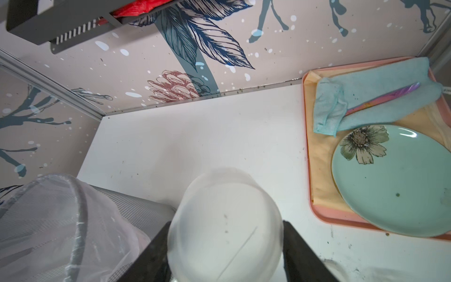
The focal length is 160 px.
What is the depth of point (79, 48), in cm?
49.6
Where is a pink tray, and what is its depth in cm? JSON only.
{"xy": [308, 156], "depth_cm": 37.5}
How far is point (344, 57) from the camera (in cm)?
43.7
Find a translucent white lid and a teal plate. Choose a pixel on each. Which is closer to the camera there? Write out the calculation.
Translucent white lid: at (226, 220), depth ≈ 8.2 cm
Teal plate: at (395, 186), depth ≈ 30.2 cm
Depths: 8.2 < 30.2
Closer to the camera: translucent white lid
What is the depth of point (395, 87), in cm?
37.2
